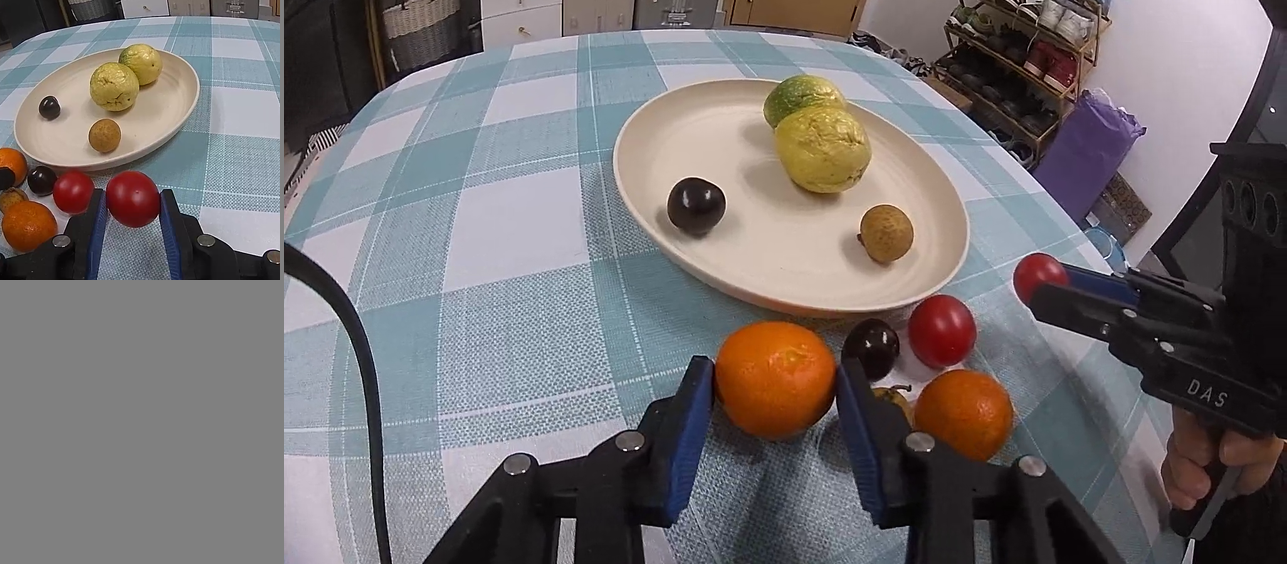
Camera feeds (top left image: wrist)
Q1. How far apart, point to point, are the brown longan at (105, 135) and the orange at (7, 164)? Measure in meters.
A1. roughly 0.092 m

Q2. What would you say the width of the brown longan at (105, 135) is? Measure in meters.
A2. 0.028 m

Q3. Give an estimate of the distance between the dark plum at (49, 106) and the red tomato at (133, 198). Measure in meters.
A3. roughly 0.172 m

